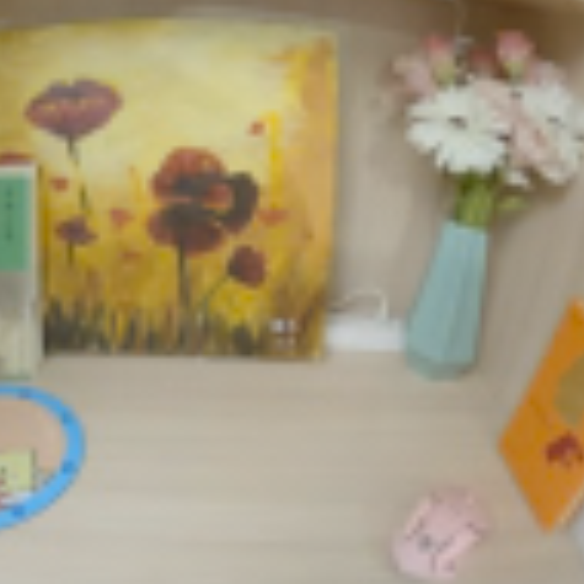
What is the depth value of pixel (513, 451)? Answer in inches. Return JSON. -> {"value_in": 21.0}
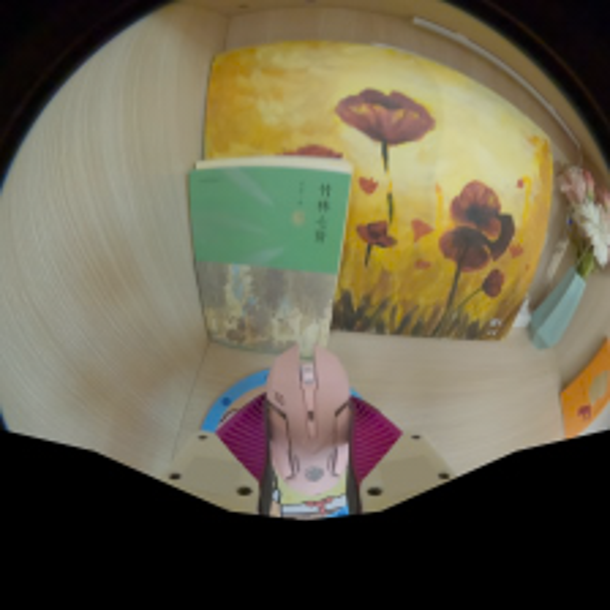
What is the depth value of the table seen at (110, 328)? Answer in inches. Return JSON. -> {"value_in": 5.3}
